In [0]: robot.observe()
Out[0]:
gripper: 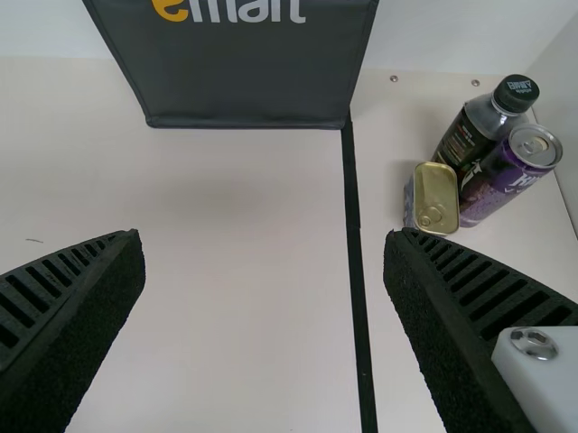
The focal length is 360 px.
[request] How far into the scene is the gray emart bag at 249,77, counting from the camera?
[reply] 43.6 cm
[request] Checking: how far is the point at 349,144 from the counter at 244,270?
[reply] 24.2 cm
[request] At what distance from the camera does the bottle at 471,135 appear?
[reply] 41.3 cm
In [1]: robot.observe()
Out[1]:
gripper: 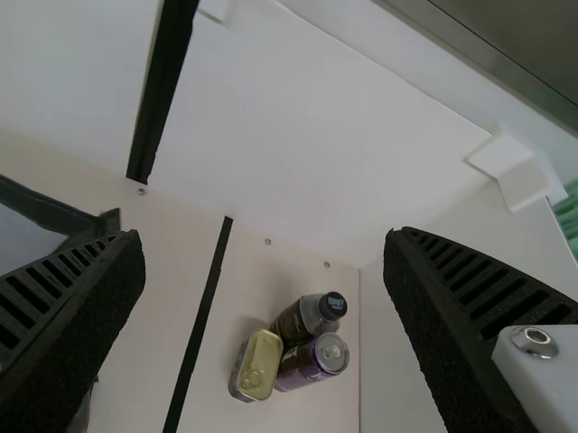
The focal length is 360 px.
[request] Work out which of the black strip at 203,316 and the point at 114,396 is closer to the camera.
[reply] The point at 114,396
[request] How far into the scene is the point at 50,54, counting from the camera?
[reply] 47.1 cm
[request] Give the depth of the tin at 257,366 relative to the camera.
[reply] 52.8 cm
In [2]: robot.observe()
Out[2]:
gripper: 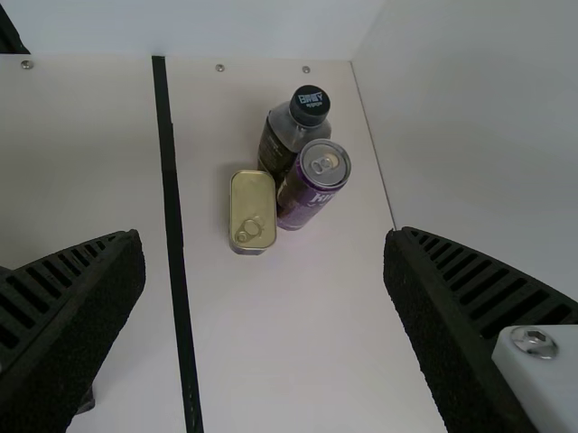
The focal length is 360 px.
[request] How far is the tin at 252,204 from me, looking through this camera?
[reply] 43.4 cm
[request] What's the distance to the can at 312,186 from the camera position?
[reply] 35.0 cm
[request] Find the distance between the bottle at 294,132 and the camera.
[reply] 38.0 cm
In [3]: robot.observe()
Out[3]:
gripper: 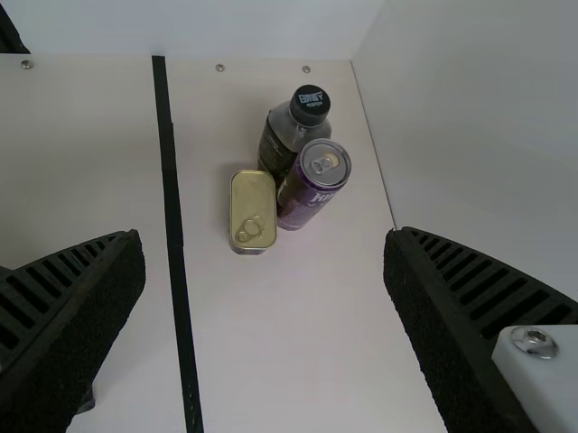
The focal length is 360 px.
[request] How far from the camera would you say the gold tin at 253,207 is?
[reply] 43.3 cm
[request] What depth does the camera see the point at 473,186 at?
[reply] 38.9 cm
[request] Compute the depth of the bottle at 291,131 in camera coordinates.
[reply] 38.1 cm
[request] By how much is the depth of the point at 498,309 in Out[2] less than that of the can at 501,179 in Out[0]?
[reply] 30.7 cm
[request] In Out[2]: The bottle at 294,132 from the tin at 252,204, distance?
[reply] 10.6 cm
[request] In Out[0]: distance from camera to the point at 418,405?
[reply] 38.7 cm
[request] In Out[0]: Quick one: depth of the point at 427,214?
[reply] 43.5 cm
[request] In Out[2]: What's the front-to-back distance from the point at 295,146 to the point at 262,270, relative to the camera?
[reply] 7.4 cm
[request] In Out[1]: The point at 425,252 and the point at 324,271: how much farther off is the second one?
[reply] 65.1 cm
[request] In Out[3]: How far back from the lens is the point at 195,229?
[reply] 45.5 cm
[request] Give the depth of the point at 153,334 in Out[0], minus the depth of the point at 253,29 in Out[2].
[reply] -10.4 cm
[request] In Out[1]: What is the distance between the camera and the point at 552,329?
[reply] 6.2 cm
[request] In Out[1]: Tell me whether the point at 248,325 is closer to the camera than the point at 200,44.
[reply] No
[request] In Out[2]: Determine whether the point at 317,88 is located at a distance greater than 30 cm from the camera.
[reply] Yes
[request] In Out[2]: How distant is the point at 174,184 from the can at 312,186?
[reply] 21.1 cm
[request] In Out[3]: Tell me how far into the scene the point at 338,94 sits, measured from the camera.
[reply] 58.0 cm
